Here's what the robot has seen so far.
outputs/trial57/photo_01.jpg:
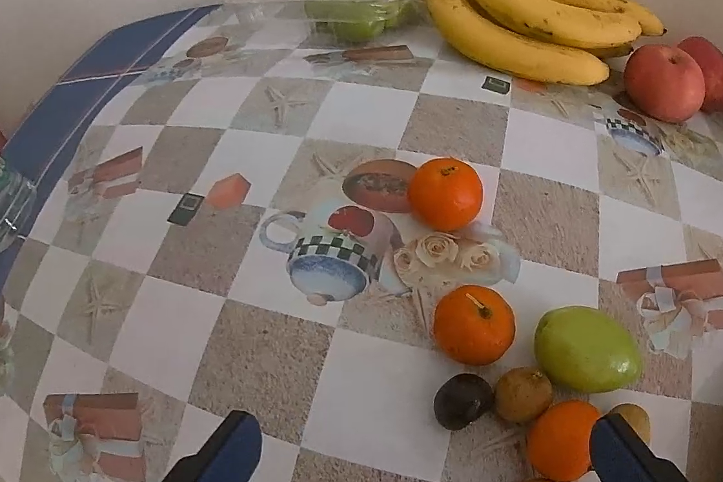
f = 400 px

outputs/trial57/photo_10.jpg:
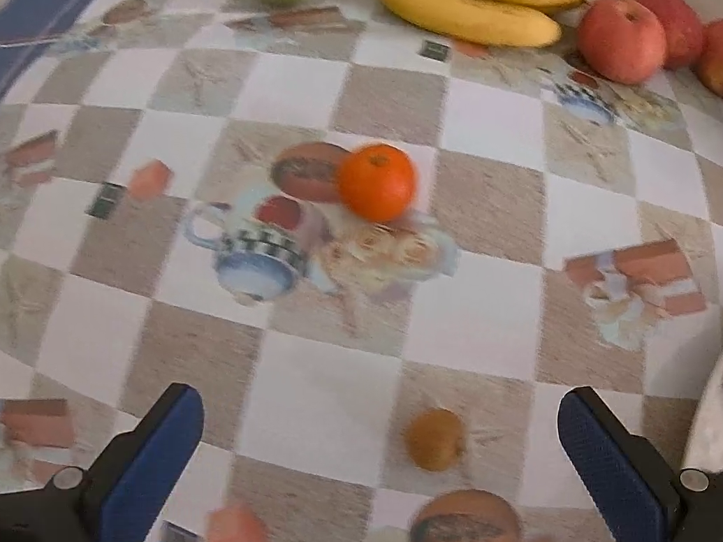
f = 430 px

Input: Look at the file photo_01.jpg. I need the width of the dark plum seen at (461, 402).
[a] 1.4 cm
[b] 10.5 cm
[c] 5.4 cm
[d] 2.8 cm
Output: [d]
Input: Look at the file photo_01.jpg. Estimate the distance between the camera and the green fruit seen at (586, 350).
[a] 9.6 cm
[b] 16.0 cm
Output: [b]
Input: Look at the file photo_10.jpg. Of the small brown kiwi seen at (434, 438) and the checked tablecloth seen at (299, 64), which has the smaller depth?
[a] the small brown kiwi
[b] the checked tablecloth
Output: [a]
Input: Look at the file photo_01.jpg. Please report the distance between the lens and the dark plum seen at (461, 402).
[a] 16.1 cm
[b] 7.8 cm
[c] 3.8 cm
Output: [a]
